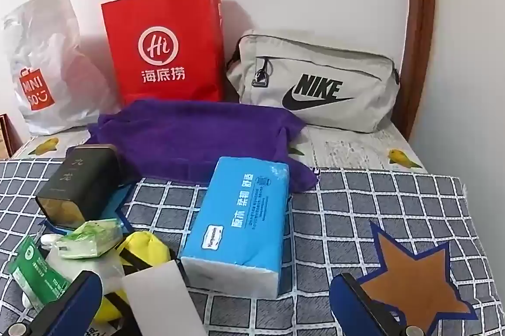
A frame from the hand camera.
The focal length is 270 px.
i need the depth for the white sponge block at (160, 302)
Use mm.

around 209 mm

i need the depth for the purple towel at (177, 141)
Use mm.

around 466 mm

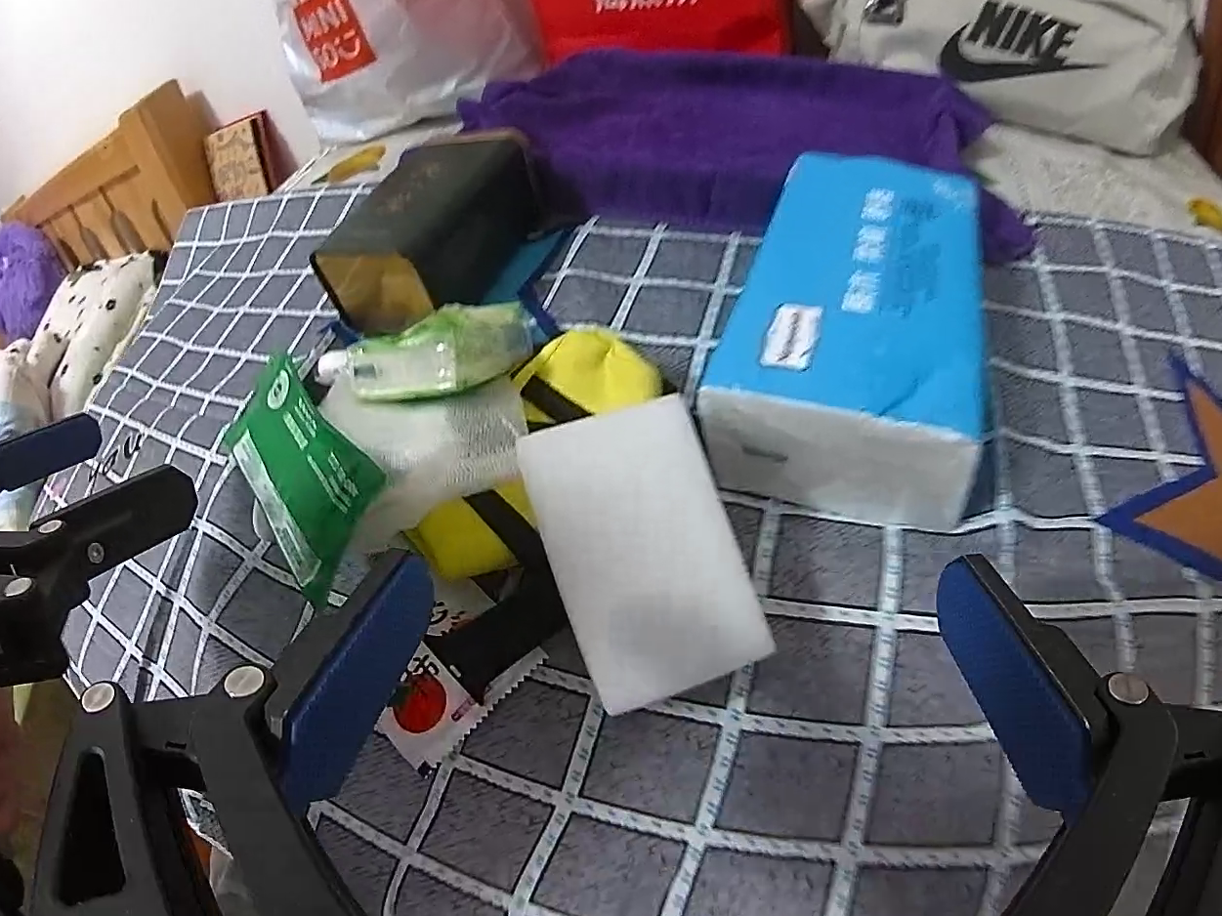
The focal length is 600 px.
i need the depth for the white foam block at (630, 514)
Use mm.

around 163 mm

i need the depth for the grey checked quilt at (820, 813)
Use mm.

around 133 mm

